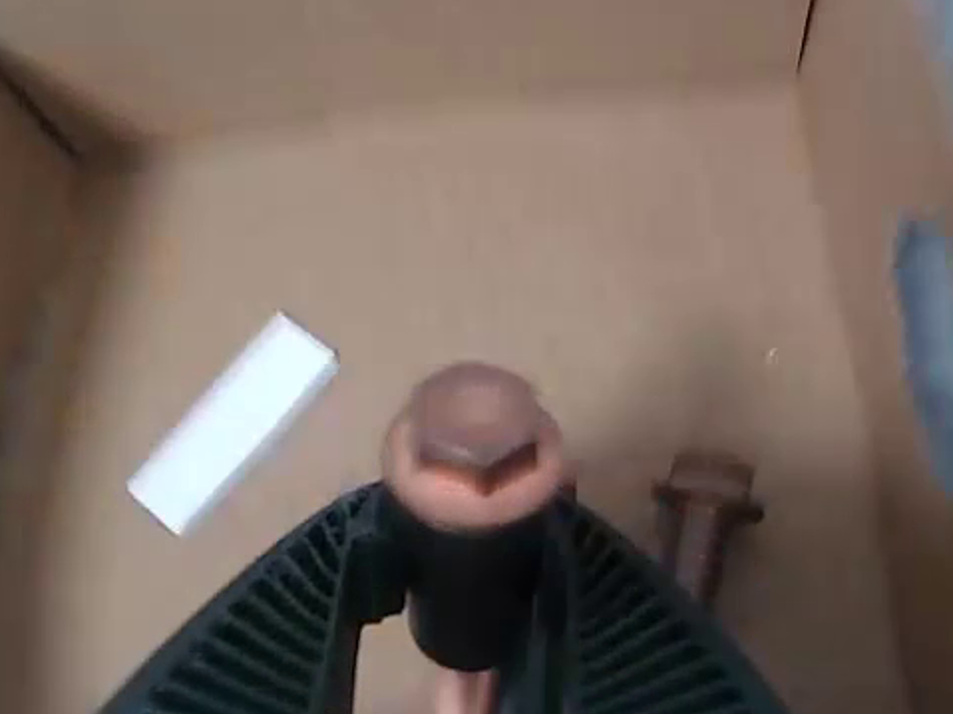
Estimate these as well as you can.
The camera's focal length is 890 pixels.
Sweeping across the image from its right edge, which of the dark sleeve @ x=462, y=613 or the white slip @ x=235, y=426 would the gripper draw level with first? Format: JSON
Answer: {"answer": "the dark sleeve"}
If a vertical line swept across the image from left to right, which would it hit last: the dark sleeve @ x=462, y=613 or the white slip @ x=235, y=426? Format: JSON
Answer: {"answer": "the dark sleeve"}
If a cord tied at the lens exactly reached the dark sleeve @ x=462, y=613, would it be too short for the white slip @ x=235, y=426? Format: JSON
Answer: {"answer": "yes"}
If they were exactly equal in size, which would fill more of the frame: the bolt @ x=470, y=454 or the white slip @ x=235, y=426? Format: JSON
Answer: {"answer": "the bolt"}
